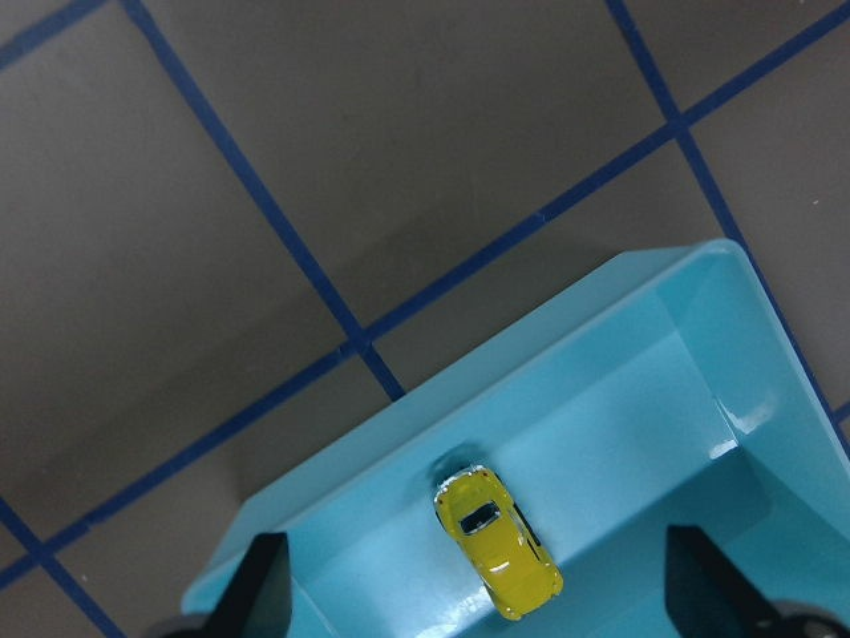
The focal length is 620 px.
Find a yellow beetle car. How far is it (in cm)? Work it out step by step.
Location: (480, 515)
Endpoints: (453, 474), (539, 605)
Span in pixels = √((539 - 453)² + (605 - 474)²) = 157 px
Physical span ≈ 10.4 cm
Distance = focal length · physical span / span in pixels = 620 · 10.4 / 157 = 41.1 cm
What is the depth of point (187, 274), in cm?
37.1
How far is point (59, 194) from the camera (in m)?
0.355
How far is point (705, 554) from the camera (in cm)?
12.8
